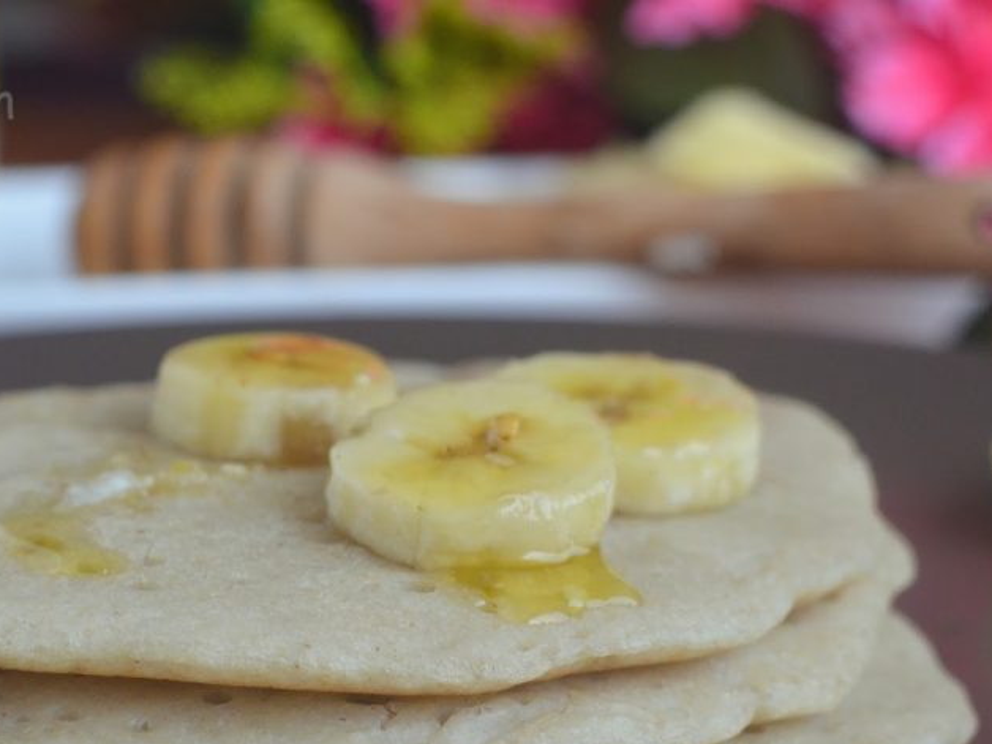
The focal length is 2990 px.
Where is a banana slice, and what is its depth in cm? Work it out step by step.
Pixel: (476, 477)
Edge pixels: (326, 484), (612, 471)
Size in the image = √((612 − 326)² + (484 − 471)²) = 286 px
Real size ≈ 2.7 cm
Distance from the camera = focal length × real size ÷ size in the image = 2990 × 2.7 ÷ 286 = 28.2 cm
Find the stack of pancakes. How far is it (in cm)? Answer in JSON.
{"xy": [286, 667], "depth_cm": 26.0}
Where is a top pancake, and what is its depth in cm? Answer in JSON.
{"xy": [244, 555], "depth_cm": 27.9}
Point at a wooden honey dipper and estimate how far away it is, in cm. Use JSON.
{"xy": [571, 225], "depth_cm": 47.8}
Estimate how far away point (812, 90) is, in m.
0.615
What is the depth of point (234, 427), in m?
0.302
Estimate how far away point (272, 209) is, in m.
0.478
